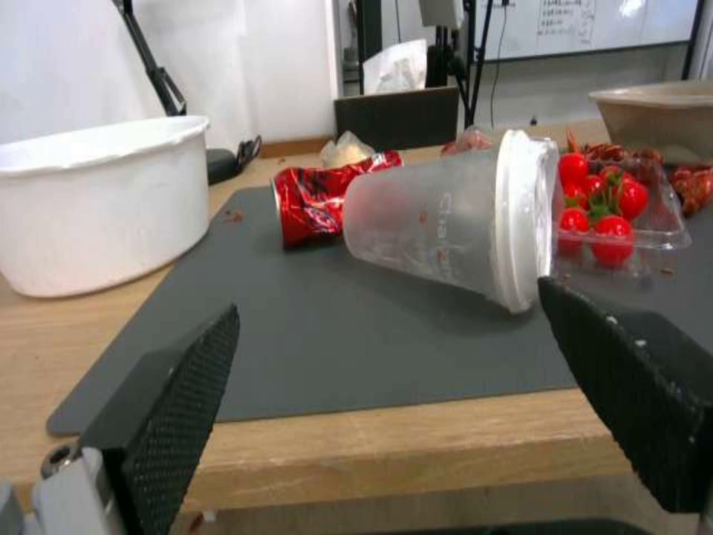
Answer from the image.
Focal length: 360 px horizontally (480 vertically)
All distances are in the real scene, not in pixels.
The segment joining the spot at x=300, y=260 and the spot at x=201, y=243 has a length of 13.0 centimetres.
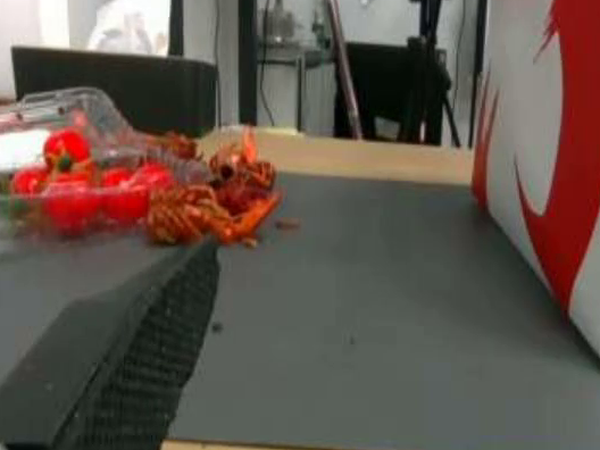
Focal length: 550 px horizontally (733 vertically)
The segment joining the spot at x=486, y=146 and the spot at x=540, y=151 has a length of 11.6 centimetres.
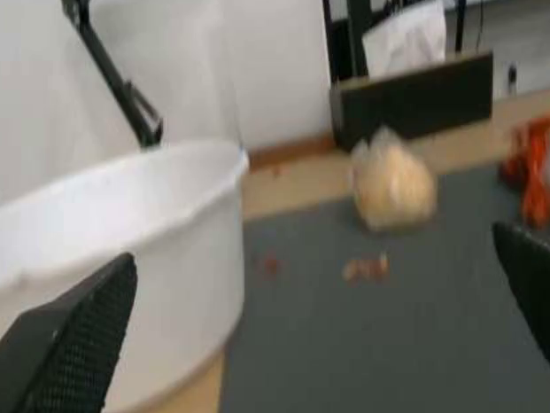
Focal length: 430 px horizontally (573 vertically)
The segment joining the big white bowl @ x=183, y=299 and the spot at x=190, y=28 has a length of 48.8 centimetres.
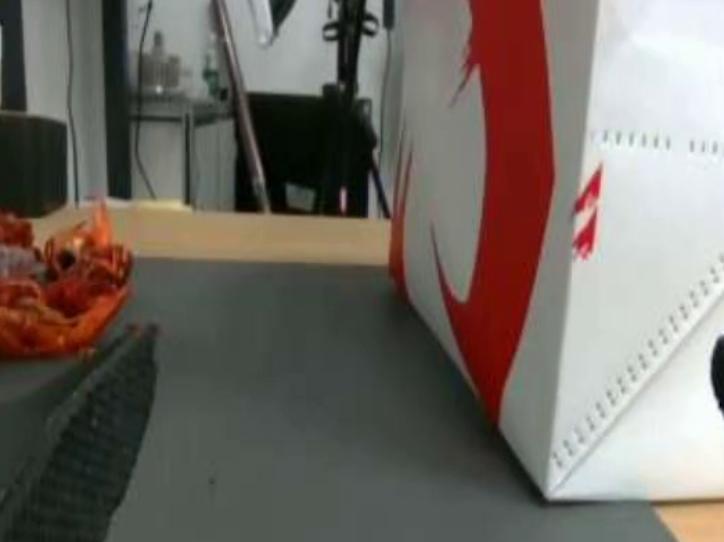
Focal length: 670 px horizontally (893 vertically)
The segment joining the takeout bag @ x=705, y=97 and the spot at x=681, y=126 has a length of 1.1 centimetres.
